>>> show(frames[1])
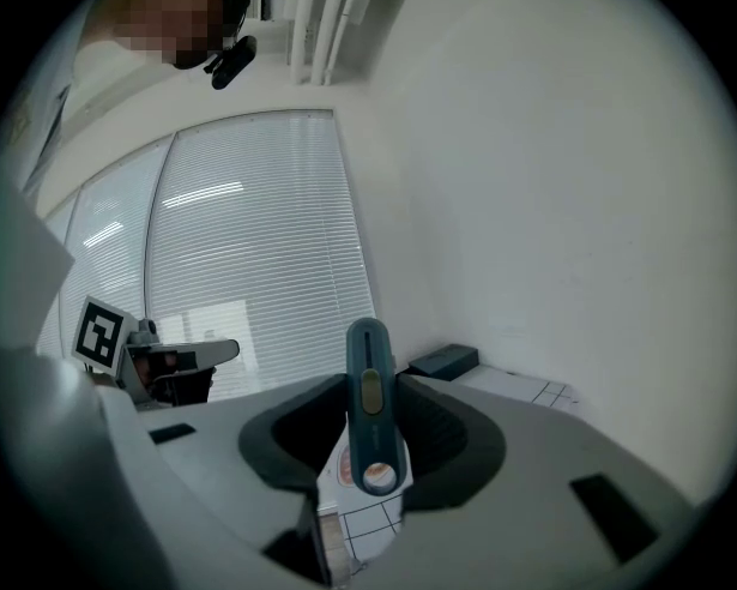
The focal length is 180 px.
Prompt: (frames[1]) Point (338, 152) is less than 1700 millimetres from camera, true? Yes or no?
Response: Yes

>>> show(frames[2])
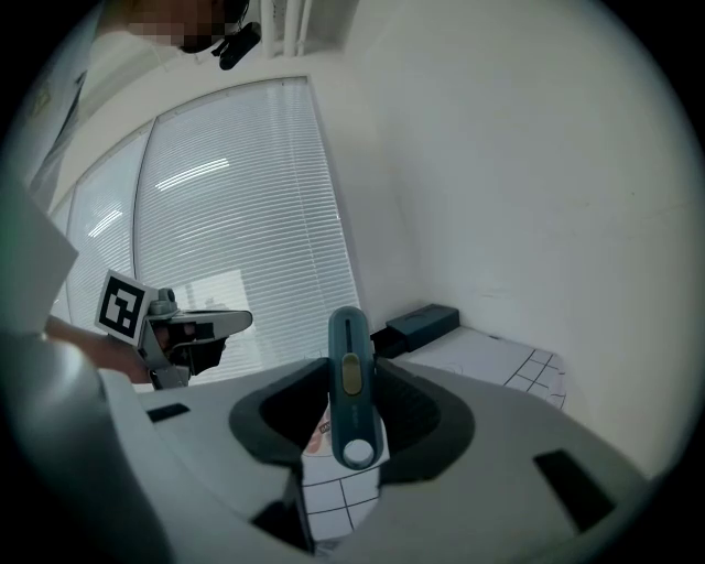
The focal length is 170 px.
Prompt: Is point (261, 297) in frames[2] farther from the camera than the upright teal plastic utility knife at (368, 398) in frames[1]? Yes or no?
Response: Yes

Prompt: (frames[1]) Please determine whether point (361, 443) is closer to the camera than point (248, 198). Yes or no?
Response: Yes

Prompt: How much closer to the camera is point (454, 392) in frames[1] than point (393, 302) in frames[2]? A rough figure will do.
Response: 658 millimetres

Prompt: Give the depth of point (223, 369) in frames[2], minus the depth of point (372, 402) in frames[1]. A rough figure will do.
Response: 491 millimetres

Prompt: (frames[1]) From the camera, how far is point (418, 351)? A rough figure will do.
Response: 807 millimetres

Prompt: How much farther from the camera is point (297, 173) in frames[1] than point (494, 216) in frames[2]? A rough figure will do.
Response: 433 millimetres

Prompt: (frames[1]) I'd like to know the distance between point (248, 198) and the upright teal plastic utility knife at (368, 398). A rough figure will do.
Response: 974 millimetres

